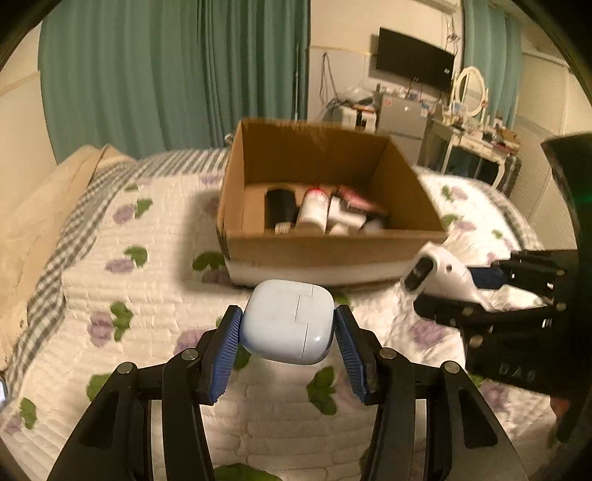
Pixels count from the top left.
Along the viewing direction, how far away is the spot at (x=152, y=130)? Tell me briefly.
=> It's 106 cm away.
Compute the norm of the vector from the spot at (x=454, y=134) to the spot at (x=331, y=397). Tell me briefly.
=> About 191 cm.
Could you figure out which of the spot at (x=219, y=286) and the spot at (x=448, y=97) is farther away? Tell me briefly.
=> Probably the spot at (x=448, y=97).
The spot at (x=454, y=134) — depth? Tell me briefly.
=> 120 cm, roughly.
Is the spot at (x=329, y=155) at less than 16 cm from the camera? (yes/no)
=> No.
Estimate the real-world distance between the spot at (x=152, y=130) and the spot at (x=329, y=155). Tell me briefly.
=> Somewhere around 130 cm.
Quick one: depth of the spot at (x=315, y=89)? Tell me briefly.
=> Somewhere near 155 cm.
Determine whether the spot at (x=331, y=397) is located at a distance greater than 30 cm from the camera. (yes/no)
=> No.
